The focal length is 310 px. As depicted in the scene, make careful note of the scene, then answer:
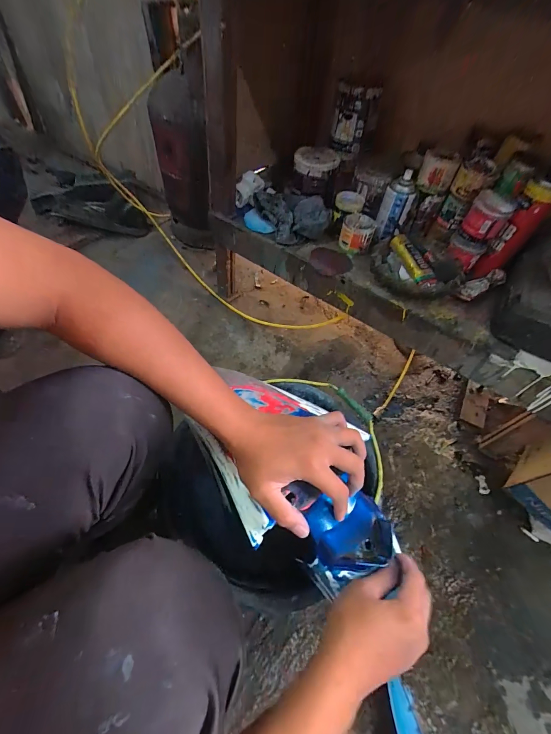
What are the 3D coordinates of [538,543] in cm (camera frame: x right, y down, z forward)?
(56.8, 38.1, 67.1)

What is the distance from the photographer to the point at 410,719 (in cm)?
48.4

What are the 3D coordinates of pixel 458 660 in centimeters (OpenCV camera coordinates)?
(32.0, 51.5, 54.4)

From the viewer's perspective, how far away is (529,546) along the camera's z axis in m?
0.664

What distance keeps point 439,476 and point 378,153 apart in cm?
79.5

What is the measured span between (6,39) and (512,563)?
8.365 feet

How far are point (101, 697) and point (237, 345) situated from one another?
0.801 metres

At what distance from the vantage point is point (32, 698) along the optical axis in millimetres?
166

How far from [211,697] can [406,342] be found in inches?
25.03

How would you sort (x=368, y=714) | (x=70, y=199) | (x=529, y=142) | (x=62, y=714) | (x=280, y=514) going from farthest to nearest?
(x=70, y=199)
(x=529, y=142)
(x=368, y=714)
(x=280, y=514)
(x=62, y=714)

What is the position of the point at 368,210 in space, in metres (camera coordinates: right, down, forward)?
(0.229, -0.385, 0.763)

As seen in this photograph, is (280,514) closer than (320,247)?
Yes

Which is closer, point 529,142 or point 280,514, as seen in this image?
point 280,514

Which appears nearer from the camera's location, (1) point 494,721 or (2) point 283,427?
(2) point 283,427

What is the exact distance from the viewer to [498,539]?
0.664m

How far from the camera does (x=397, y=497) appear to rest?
0.702 meters

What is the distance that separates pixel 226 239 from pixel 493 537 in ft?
3.015

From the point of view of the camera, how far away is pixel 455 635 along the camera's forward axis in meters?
0.564

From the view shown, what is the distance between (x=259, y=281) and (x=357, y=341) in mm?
397

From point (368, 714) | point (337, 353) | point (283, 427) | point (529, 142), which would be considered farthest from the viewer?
point (337, 353)

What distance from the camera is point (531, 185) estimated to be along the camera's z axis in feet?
1.889

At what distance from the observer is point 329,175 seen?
721 mm

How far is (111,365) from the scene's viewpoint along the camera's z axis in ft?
0.985
